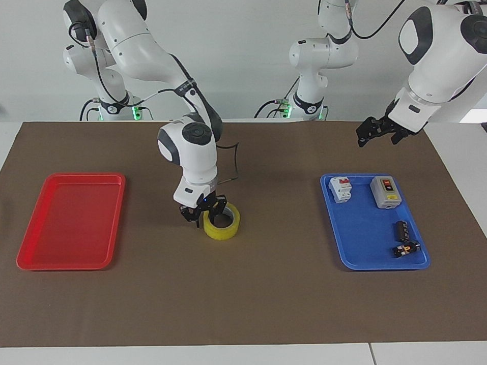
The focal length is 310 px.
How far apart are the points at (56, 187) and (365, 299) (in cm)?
100.5
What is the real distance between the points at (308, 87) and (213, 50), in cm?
67.2
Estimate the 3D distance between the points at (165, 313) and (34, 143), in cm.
80.4
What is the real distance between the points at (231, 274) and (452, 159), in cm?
94.8
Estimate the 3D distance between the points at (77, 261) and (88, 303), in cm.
12.8
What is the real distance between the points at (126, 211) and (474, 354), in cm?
101.4
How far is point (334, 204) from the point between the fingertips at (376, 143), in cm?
27.0
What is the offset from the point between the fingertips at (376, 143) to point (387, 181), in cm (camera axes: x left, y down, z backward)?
-14.4, 10.0, -20.7
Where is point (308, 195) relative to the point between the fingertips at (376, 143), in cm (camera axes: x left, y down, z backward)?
10.5, 14.6, -23.7
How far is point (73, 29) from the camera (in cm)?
78.7
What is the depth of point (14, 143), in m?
1.16
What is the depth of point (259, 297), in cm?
85.2
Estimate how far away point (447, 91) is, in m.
0.57
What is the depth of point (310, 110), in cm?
131.4
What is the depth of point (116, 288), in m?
0.86
